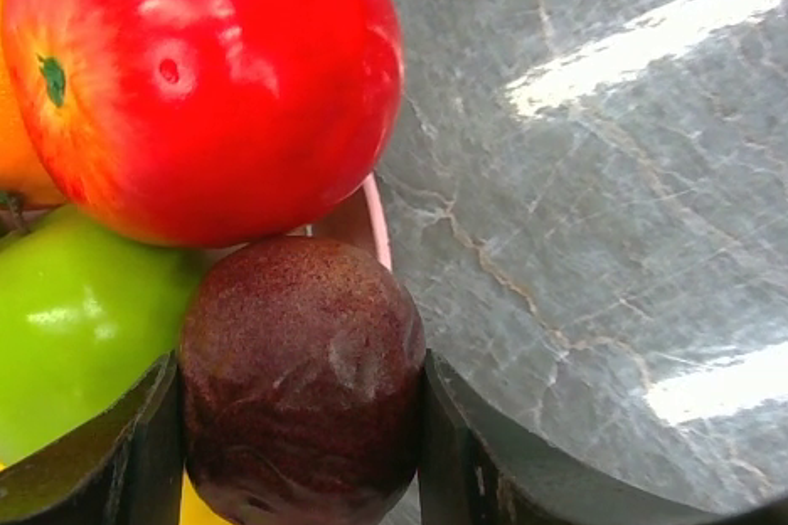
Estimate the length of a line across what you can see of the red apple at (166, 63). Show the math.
True size: about 7.8 cm
Opposite edges: (7, 63), (401, 63)
Apparent size = 401 - 7 = 394 px
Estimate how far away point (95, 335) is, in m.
0.148
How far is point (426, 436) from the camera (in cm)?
12.5
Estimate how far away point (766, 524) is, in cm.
3.7
